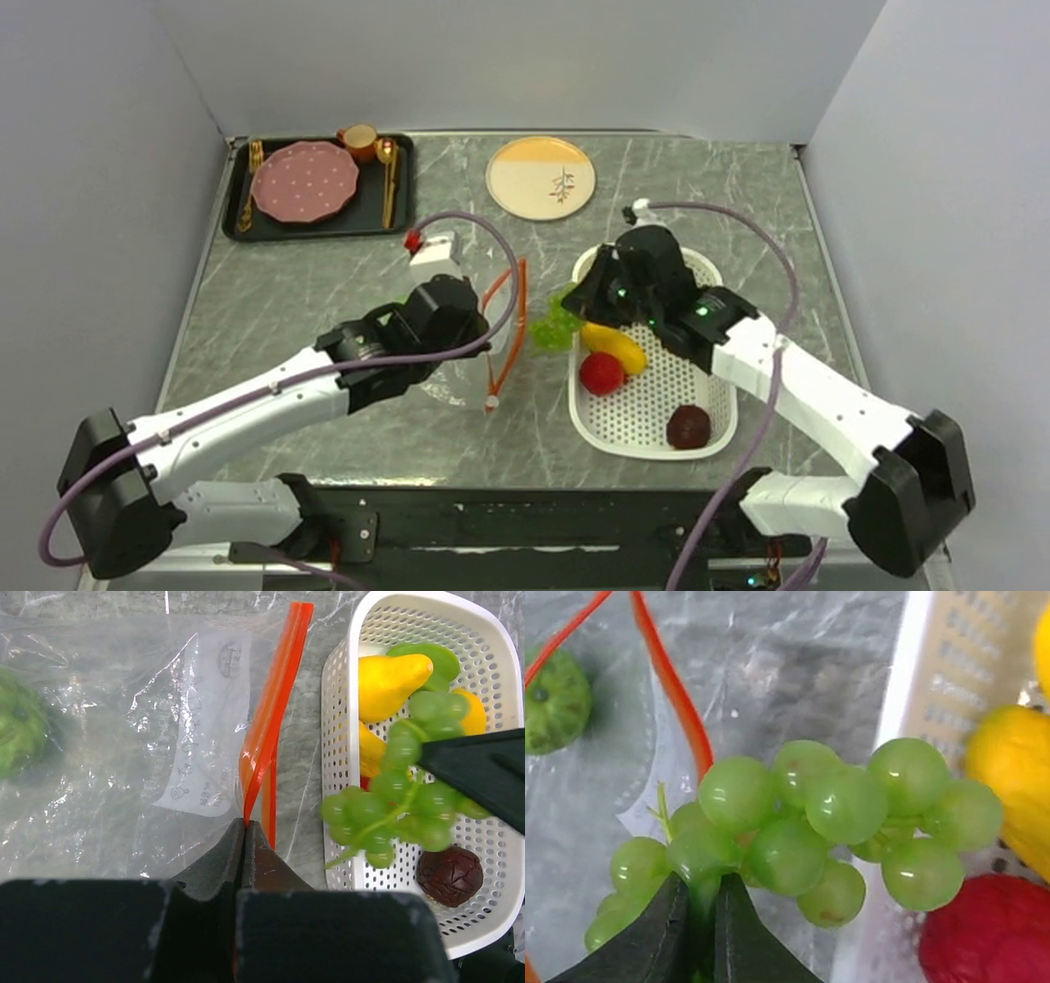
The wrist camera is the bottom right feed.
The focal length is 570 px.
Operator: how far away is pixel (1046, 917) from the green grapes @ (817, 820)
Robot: 13.5 cm
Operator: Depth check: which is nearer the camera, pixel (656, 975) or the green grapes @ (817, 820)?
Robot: pixel (656, 975)
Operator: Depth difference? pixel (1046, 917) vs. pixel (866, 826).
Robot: 9.1 cm
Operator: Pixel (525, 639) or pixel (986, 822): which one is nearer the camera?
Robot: pixel (986, 822)
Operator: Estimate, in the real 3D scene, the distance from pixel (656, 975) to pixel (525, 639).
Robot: 42.6 cm
